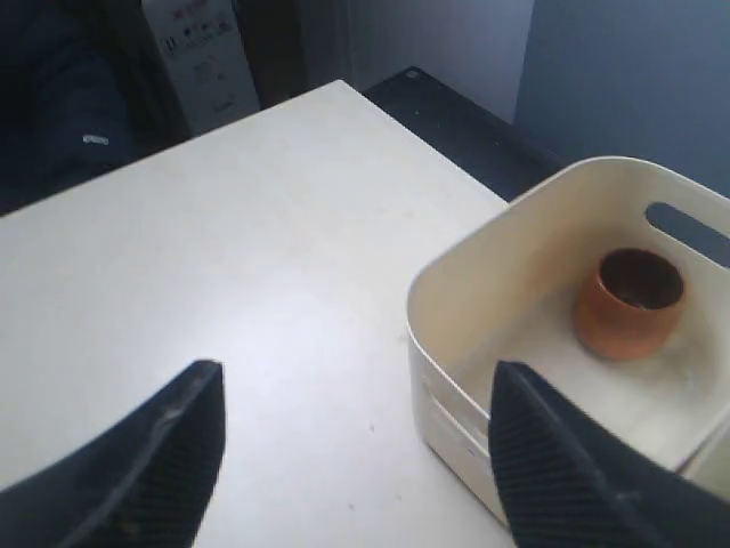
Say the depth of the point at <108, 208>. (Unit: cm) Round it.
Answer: 64
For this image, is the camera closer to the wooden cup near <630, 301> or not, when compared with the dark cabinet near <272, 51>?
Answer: yes
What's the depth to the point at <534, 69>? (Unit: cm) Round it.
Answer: 95
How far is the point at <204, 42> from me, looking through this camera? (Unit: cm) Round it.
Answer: 142
